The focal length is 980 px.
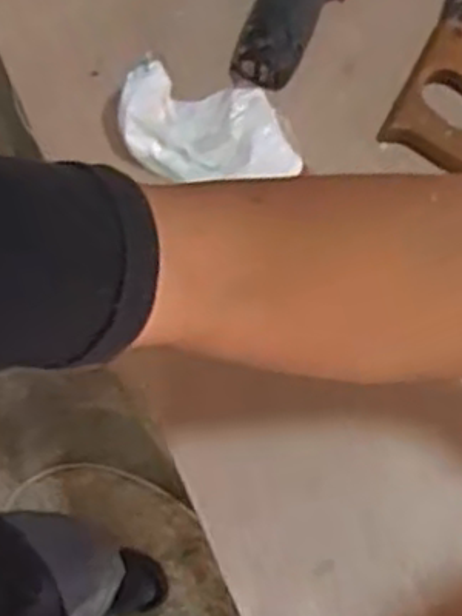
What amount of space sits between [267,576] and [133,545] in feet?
2.555

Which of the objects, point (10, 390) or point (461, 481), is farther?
point (10, 390)

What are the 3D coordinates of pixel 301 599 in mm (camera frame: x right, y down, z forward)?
(53, 221, 736)

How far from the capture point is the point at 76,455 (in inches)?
60.84

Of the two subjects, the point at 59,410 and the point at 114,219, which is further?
the point at 59,410

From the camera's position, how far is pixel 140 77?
0.740 metres

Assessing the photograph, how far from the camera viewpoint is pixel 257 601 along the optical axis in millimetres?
739

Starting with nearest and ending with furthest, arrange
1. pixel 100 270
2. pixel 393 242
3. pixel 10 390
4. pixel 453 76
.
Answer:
1. pixel 100 270
2. pixel 393 242
3. pixel 453 76
4. pixel 10 390

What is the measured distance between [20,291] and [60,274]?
0.55 inches

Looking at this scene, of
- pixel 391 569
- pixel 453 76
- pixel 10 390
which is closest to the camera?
pixel 391 569

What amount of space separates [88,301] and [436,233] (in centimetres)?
12.2

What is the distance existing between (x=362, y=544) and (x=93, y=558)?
259 millimetres

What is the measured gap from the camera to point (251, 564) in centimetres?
74.7

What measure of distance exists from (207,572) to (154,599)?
9.2cm

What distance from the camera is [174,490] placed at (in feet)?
4.988

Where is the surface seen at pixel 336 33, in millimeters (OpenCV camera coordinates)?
(88, -233, 856)

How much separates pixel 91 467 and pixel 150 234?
124.0 cm

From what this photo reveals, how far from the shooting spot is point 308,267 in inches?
13.73

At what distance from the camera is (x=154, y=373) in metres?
1.510

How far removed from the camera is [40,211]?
310 millimetres

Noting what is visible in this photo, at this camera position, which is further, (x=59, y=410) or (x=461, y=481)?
(x=59, y=410)

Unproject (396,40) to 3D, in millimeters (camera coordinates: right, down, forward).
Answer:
(137, -222, 846)

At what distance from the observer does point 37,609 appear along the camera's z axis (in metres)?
0.602
